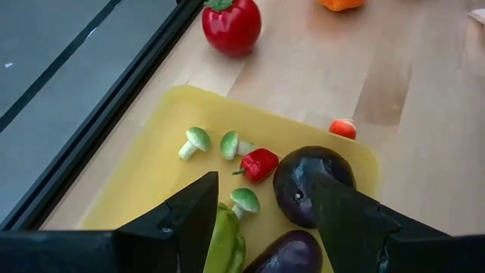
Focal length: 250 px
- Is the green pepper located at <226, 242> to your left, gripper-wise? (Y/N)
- Y
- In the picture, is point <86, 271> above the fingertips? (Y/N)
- N
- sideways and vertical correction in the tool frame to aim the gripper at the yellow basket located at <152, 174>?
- 10.6 cm left and 6.6 cm down
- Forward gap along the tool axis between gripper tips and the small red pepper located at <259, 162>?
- 11.2 cm
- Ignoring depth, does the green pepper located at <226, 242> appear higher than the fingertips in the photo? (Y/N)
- N
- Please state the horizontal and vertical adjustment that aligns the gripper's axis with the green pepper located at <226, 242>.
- 2.4 cm left and 7.5 cm down
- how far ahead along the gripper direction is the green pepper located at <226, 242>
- 4.5 cm
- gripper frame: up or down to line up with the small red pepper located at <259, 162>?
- down
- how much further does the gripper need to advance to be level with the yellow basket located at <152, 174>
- 13.0 cm
